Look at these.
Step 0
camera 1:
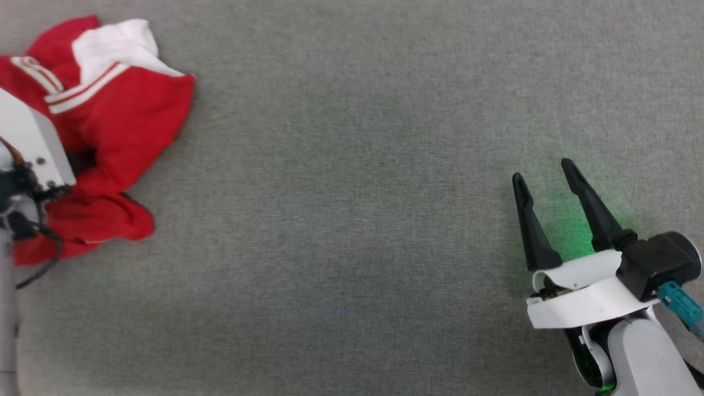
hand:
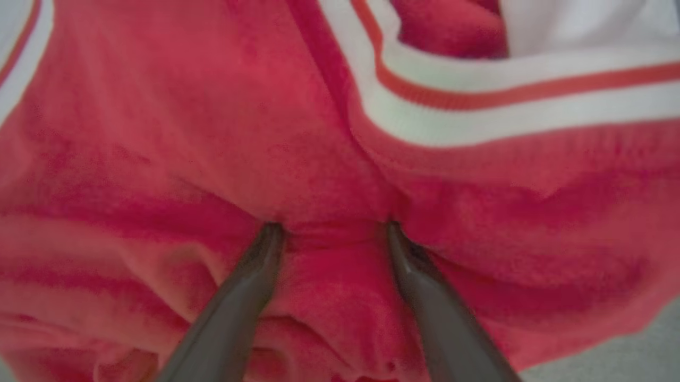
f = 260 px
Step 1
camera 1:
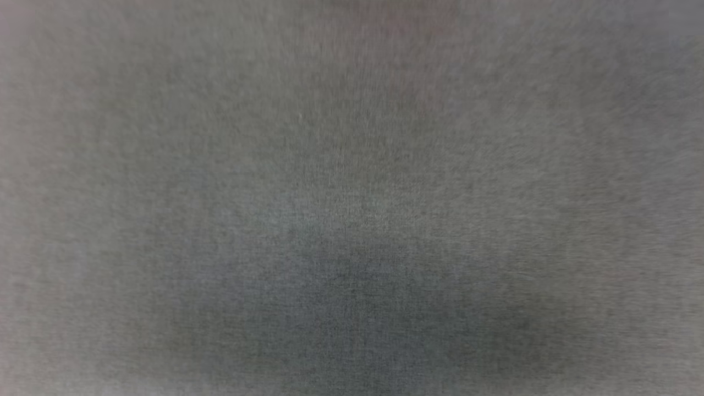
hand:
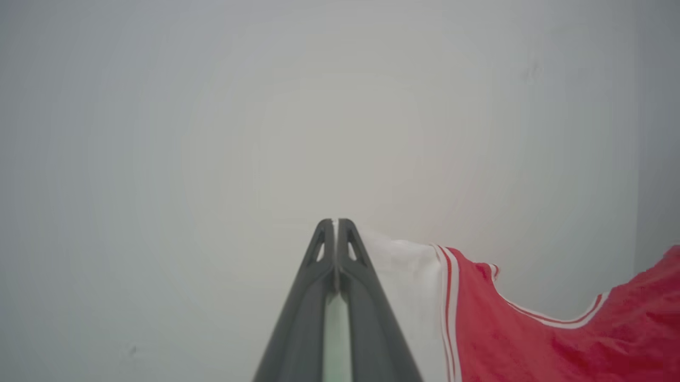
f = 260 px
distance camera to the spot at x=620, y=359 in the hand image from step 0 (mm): 105
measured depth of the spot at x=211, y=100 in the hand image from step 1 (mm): 314
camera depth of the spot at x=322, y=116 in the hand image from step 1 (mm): 338
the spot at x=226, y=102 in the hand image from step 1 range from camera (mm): 317
